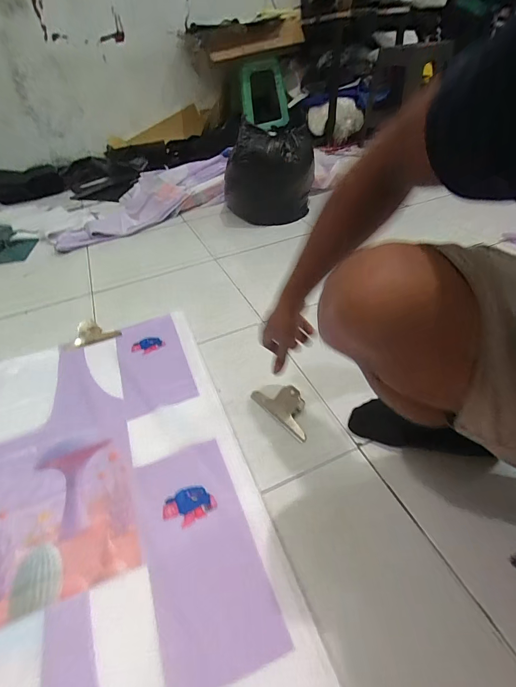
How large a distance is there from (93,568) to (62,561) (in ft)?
0.16

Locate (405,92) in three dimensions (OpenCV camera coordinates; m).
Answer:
(0.908, -1.548, 2.131)

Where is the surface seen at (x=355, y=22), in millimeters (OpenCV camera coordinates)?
(585, -1933, 2082)

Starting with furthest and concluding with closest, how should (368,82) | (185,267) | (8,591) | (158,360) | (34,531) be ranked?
(368,82)
(185,267)
(158,360)
(34,531)
(8,591)

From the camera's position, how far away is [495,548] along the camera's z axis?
45.6cm

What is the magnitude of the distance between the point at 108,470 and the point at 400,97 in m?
2.62

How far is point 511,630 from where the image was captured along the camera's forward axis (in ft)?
1.32

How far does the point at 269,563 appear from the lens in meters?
0.47

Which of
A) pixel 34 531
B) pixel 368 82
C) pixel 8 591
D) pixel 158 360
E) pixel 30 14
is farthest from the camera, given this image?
pixel 368 82

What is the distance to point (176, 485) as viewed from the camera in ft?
1.85

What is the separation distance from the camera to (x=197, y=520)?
1.698 feet

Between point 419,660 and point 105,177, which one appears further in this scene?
point 105,177

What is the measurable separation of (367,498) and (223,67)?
98.15 inches

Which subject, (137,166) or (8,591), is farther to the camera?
(137,166)

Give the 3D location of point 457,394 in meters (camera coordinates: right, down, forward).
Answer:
(0.175, 0.045, 0.305)

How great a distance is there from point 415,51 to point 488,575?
106.48 inches

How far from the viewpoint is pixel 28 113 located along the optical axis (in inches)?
73.70

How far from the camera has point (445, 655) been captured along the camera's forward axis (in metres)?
0.39

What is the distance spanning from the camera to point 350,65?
219.6cm

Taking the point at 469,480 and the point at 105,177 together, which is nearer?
the point at 469,480

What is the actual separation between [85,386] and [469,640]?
0.75m

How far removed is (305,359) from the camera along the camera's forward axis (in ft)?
2.27

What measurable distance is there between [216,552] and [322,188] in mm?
1538
